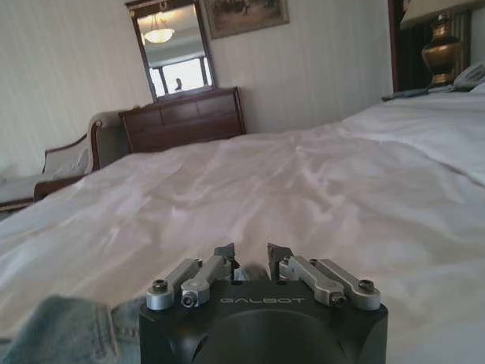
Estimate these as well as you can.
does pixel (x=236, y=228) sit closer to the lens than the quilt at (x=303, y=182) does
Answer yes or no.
Yes.
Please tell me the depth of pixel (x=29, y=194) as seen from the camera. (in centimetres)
I'd estimate 286.5 cm.
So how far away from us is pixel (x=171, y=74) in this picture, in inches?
Approximately 127.7 in.
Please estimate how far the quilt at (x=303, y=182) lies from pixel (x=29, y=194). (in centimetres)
My estimate is 308.1 cm.
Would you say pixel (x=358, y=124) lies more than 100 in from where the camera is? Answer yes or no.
No.
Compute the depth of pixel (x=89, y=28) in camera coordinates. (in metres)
Roughly 3.154 m.
